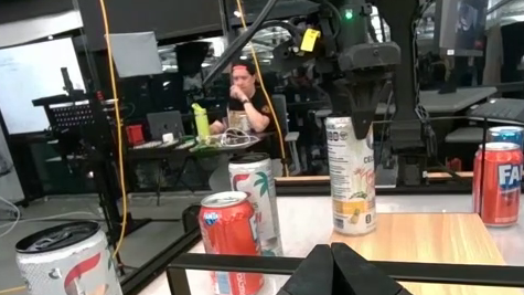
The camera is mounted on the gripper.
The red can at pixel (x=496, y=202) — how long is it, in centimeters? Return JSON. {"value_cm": 12.6}
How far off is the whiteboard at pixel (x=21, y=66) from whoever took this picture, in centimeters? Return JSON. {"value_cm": 382.0}
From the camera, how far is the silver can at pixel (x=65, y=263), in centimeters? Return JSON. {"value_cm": 23.0}
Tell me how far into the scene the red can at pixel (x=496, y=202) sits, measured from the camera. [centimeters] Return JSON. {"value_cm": 53.6}
